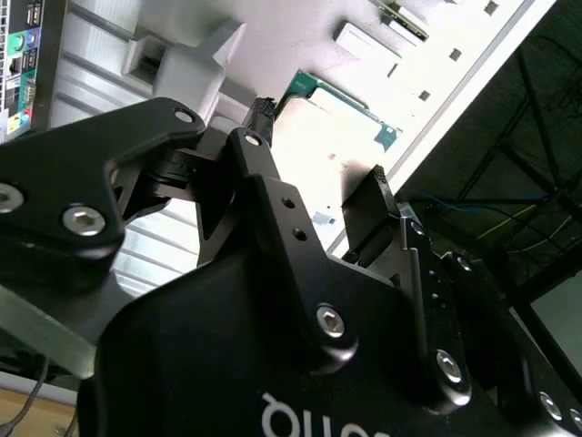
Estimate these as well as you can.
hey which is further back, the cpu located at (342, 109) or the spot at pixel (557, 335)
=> My answer is the spot at pixel (557, 335).
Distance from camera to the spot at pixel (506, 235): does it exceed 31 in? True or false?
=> true
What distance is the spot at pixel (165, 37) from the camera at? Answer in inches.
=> It's 11.5 in away.
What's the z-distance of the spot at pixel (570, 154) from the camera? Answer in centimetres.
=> About 123.7 cm from the camera.
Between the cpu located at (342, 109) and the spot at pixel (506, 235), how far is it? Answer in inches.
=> Close to 61.2 in.
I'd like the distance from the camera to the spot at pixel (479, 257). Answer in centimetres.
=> The depth is 146.5 cm.
